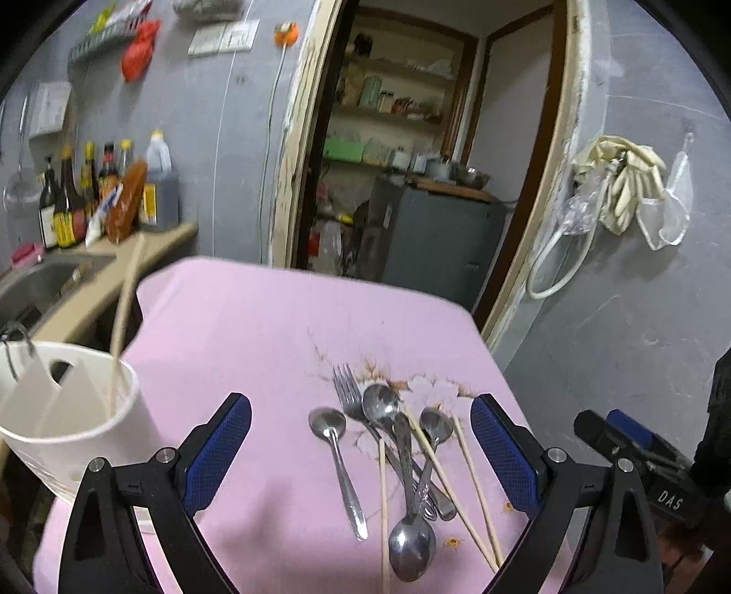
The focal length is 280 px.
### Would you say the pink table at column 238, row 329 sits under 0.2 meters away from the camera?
no

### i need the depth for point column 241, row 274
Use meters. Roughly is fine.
0.38 meters

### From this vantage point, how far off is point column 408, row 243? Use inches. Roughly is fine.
42 inches

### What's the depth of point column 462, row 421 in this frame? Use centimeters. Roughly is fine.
28 centimeters

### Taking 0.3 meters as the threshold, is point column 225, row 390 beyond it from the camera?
no

